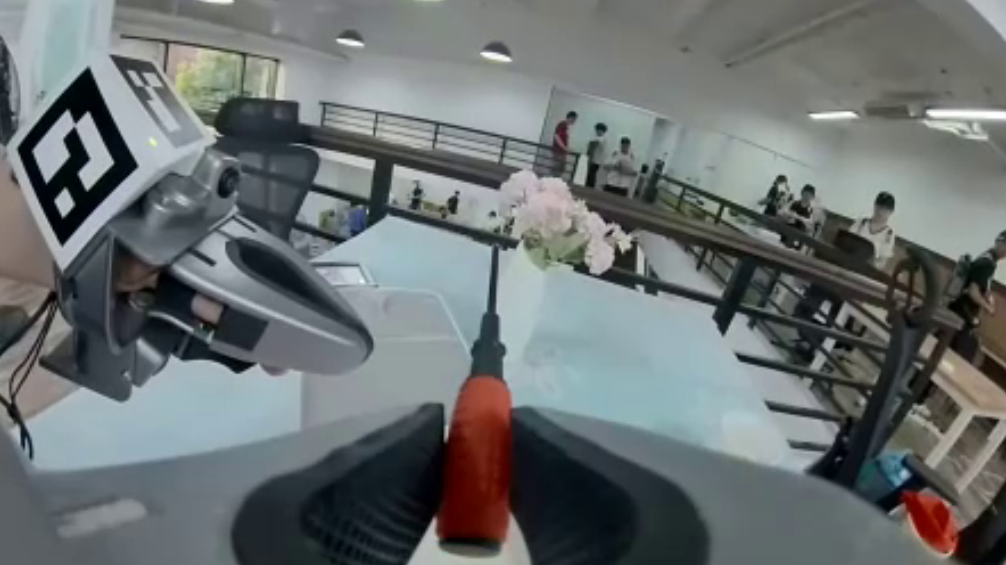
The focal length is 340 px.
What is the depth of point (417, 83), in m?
5.496
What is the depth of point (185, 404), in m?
0.320
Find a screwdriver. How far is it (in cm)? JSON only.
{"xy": [474, 447], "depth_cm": 10.6}
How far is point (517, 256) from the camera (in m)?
0.510
